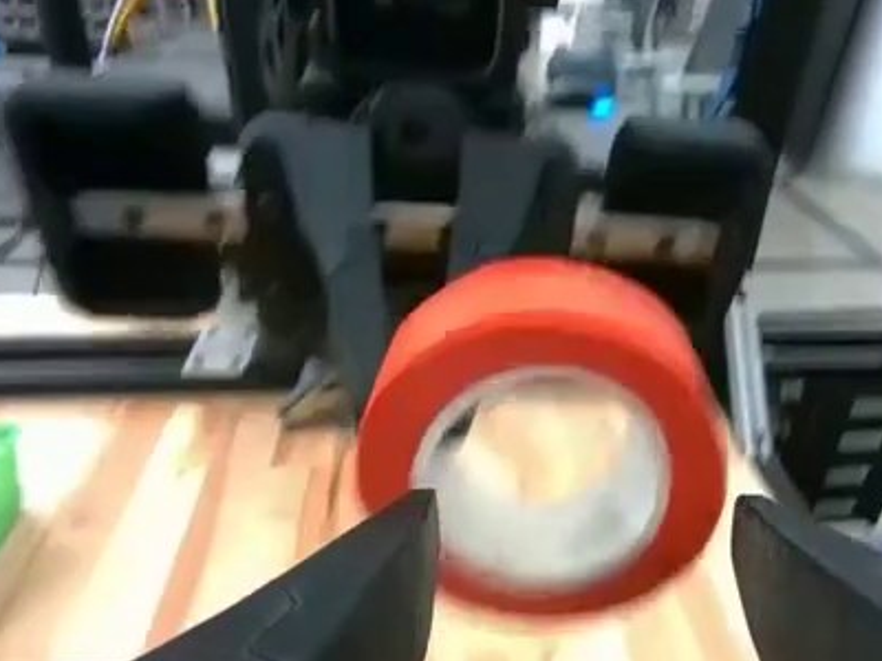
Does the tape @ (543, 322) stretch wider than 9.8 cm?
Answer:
nope
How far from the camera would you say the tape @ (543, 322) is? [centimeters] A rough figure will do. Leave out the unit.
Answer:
11
